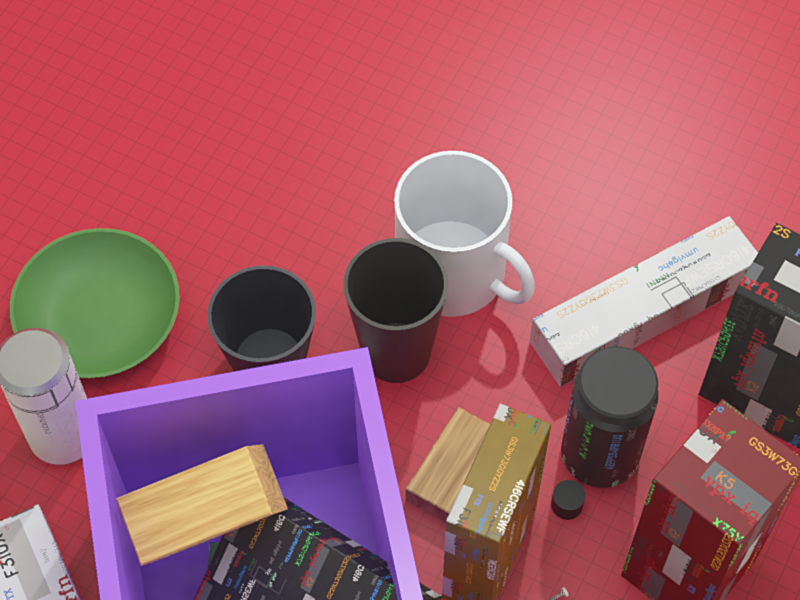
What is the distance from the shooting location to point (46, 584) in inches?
48.77

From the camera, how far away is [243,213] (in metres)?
1.42

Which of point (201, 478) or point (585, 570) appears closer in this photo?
point (201, 478)

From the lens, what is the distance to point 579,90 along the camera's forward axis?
1477 mm

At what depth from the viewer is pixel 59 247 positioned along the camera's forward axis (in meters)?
1.38

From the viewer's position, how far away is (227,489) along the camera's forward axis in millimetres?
1132

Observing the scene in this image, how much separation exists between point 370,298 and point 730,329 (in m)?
0.28

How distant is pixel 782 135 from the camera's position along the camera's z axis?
1.46 meters

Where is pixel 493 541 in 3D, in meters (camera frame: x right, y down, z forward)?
(0.061, 0.156, 1.112)

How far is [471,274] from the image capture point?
51.87 inches

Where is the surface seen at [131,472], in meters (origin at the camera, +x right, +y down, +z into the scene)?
(-0.194, 0.125, 1.242)

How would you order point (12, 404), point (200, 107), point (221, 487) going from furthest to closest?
point (200, 107)
point (12, 404)
point (221, 487)

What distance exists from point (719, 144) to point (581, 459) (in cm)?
33.7

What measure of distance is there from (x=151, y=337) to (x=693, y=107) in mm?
501

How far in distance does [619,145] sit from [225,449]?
0.45 m

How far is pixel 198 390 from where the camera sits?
3.795 feet
